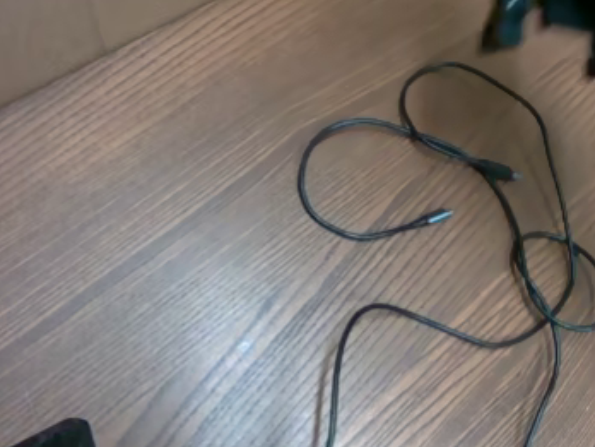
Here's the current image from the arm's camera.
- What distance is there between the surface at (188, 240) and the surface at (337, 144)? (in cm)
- It comes to 16.2 cm.
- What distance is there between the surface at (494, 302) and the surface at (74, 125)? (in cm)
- It comes to 39.2 cm.
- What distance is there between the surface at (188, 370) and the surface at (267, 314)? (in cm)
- It comes to 7.4 cm.
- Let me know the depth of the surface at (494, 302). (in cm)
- It's 48.6 cm away.
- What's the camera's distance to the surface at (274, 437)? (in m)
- 0.420 m.
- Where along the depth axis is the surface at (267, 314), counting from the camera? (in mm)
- Around 455 mm.
